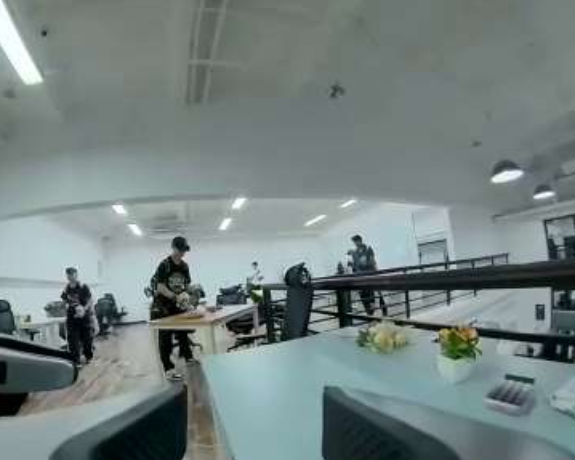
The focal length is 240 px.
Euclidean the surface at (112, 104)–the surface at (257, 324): 339 cm.
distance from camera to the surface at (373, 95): 330 cm.
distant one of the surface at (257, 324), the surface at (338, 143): The surface at (338, 143).
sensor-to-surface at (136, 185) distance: 242 cm.
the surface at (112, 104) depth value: 245 cm.
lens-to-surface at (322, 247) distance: 591 cm.
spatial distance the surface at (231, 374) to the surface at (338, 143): 337 cm.
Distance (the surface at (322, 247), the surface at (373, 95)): 354 cm.
